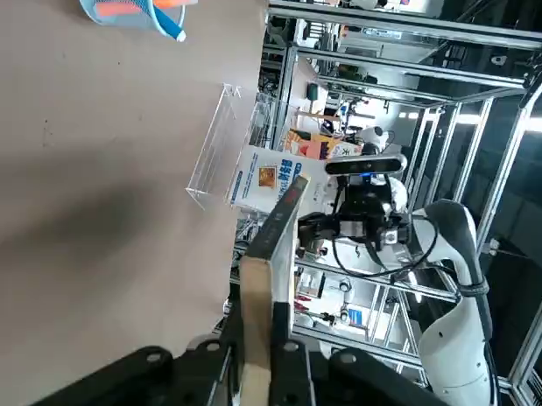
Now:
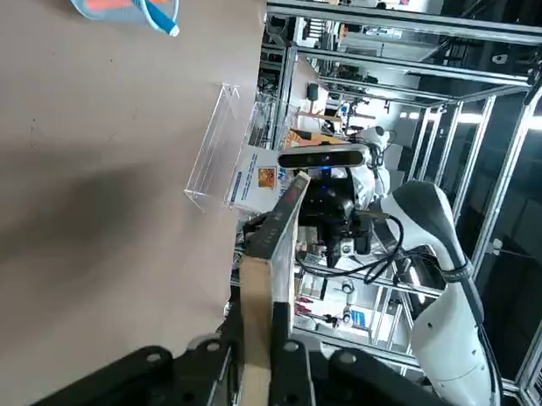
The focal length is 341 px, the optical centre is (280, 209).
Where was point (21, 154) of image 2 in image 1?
[33, 155]
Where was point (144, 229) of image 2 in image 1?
[148, 227]
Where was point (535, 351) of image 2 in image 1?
[528, 349]
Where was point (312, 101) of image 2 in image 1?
[311, 100]
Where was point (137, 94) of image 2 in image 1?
[142, 95]
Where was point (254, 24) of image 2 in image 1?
[255, 25]
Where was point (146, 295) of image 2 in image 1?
[148, 291]
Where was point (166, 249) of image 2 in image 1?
[168, 247]
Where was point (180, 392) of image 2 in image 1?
on the gripper
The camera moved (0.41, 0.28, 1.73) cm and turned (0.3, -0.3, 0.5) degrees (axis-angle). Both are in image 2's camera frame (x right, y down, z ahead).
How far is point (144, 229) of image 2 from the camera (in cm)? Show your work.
Same point in image 1: (148, 227)
Lens distortion: small
Without the rotation = (148, 227) rotated by (-0.3, 0.3, -0.5) degrees = (150, 230)
Shift in x = 150 - 144 = 6 px, too small to triangulate
Depth ≈ 66.5 cm
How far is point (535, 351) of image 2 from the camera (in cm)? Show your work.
Same point in image 1: (528, 349)
Lens distortion: small
Without the rotation = (528, 349) rotated by (-0.3, 0.3, -0.5) degrees = (533, 349)
Shift in x = 533 - 535 = -2 px, too small to triangulate
Depth ≈ 134.5 cm
